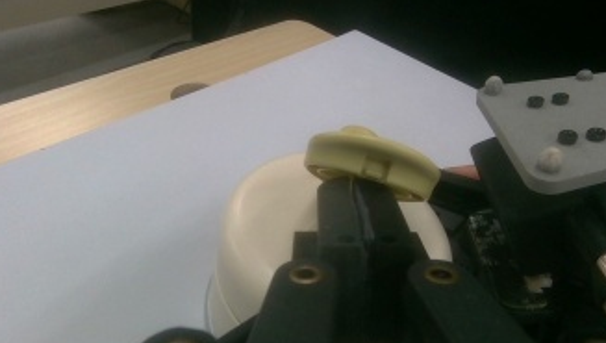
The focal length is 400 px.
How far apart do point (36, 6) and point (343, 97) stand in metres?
1.24

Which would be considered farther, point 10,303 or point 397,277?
point 10,303

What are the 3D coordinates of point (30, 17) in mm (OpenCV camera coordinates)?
(-814, -459, 1228)

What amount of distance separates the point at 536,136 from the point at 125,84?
15.20 inches

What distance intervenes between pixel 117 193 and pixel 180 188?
4.1 cm

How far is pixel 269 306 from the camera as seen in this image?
0.06 metres

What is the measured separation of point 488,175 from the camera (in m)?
0.11

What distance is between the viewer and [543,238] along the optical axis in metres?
0.10

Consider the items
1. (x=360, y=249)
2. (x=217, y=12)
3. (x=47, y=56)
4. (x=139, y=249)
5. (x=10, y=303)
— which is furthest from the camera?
(x=47, y=56)

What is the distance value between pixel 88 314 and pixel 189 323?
0.173 ft

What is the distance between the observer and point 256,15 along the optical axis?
1.20 m

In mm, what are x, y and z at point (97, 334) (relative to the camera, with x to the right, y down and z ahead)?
(-105, 83, 203)

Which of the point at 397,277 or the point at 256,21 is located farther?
the point at 256,21

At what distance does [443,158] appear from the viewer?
361 mm

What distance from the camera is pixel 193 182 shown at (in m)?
0.29

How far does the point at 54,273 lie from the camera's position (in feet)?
0.73

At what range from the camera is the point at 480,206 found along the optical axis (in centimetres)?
16.5

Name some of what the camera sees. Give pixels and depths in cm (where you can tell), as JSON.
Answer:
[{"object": "dome", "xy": [265, 212]}, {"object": "flat yellowish handle", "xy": [371, 160], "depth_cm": 10.3}]
